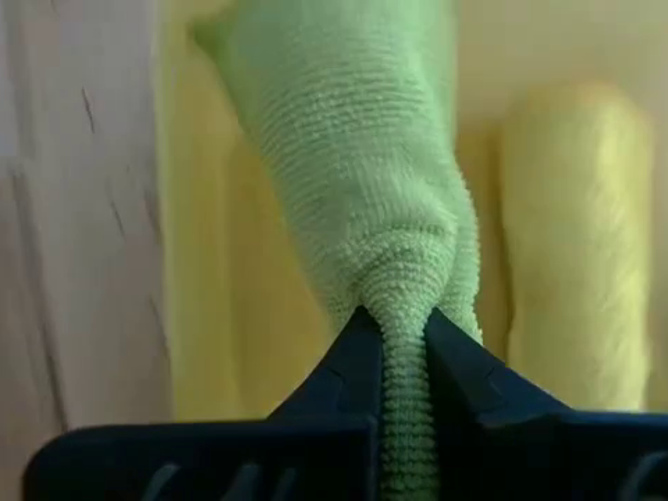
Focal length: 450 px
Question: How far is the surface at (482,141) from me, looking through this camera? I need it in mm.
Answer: Around 174mm.

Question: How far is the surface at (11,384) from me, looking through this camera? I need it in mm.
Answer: Around 141mm.

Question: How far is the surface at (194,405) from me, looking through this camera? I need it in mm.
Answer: Around 144mm.

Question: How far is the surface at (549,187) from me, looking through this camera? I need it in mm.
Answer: Around 158mm.

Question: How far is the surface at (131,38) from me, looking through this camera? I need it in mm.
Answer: Around 170mm.

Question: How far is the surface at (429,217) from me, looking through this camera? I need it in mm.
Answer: Around 101mm.

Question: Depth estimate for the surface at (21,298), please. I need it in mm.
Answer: Around 146mm.

